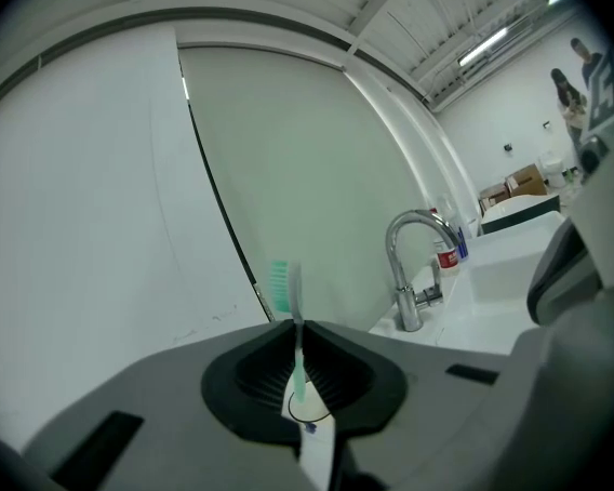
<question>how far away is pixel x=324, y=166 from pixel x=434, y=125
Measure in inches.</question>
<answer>94.4 inches</answer>
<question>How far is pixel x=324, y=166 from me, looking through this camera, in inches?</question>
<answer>25.7 inches</answer>
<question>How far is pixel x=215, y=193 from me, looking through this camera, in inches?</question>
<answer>16.3 inches</answer>
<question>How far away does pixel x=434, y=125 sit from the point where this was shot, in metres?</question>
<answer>1.653 metres</answer>
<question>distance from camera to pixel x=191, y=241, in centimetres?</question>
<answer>22.3 centimetres</answer>
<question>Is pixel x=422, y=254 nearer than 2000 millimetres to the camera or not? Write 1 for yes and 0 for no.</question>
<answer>1</answer>
